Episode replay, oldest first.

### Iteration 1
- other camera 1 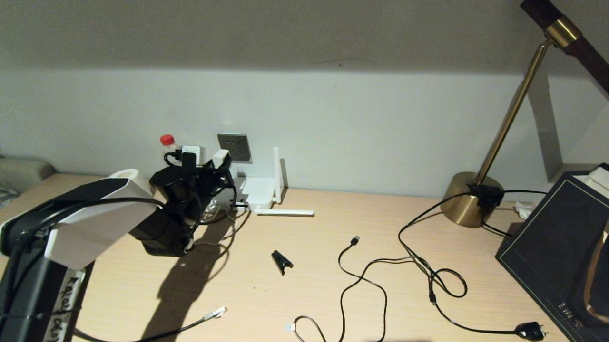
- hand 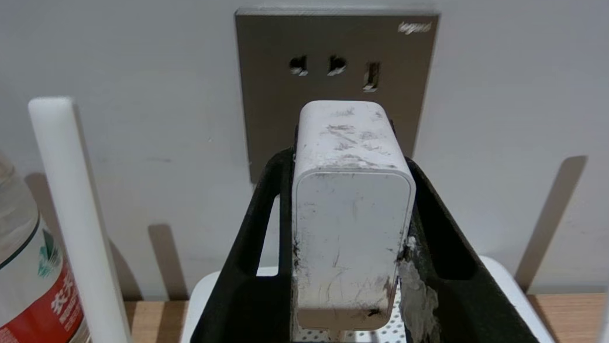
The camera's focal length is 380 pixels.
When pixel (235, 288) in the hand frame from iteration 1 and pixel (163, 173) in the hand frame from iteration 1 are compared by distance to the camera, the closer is pixel (235, 288) in the hand frame from iteration 1.
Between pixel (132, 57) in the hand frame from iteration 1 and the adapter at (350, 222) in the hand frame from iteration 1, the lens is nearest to the adapter at (350, 222) in the hand frame from iteration 1.

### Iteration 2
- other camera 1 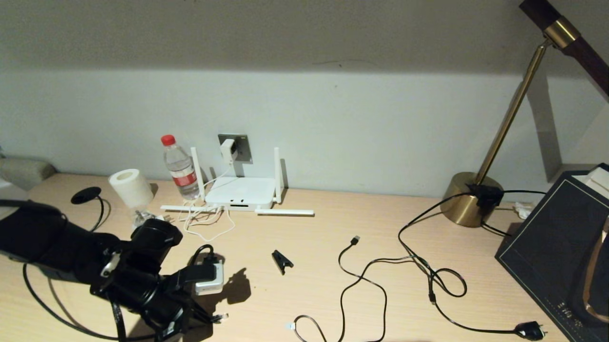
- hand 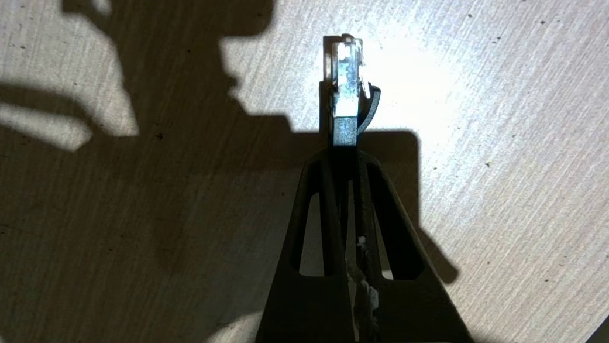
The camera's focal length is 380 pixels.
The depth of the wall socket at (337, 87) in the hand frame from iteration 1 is 186 millimetres.
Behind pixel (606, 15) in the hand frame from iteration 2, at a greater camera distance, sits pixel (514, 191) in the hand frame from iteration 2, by 20 millimetres.
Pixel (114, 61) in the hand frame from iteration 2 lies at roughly 120 millimetres from the camera.
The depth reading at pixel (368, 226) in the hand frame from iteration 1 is 96 millimetres.
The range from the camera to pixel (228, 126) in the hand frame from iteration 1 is 200 millimetres.
